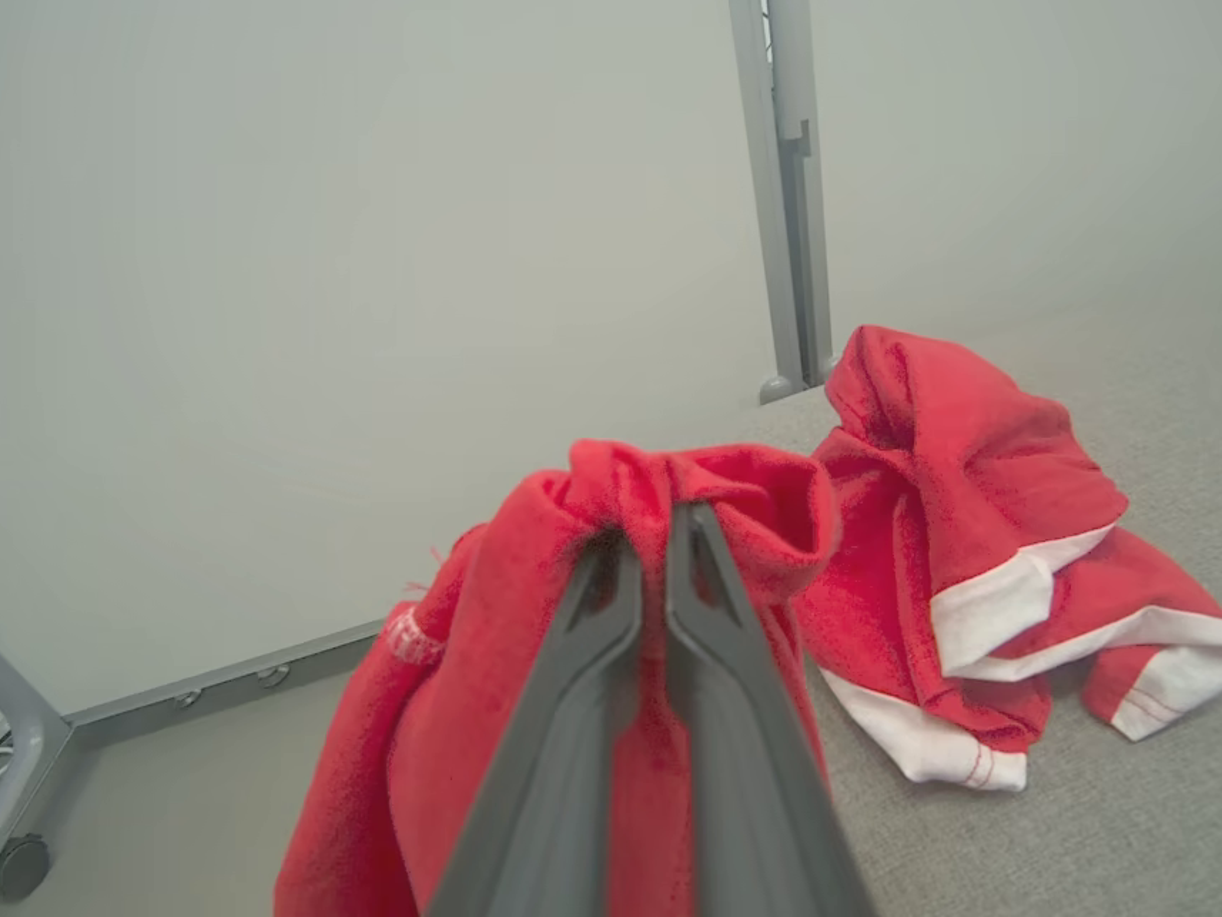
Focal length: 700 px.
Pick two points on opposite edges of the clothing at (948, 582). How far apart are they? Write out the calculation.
Actual size ≈ 13.2 cm
Opposite edges: (826, 680), (1095, 466)
Size in pixels = sqrt((1095 - 826)^2 + (680 - 466)^2) = 344 px
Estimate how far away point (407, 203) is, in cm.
64.3
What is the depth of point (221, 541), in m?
0.757
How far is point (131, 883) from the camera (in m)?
0.696
